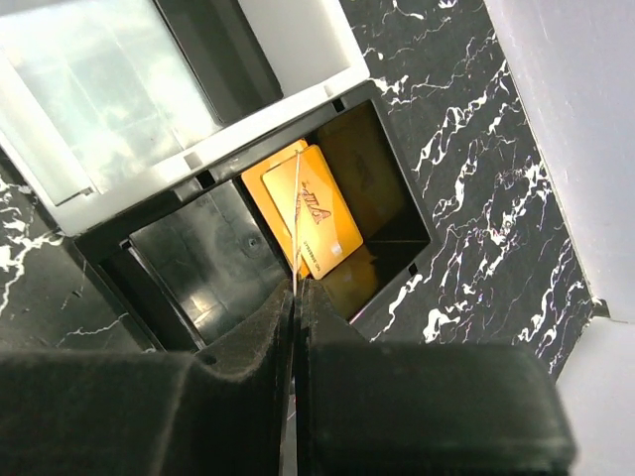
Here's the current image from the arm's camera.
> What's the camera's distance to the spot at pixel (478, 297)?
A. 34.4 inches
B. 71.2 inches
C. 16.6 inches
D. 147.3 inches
C. 16.6 inches
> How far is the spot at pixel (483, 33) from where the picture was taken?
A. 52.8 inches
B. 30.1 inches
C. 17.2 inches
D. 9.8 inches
C. 17.2 inches
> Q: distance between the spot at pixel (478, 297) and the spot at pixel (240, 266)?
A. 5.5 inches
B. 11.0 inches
B. 11.0 inches
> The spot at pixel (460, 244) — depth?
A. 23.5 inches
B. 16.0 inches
B. 16.0 inches
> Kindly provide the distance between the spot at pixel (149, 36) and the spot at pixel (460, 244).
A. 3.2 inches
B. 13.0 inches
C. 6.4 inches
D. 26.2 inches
B. 13.0 inches
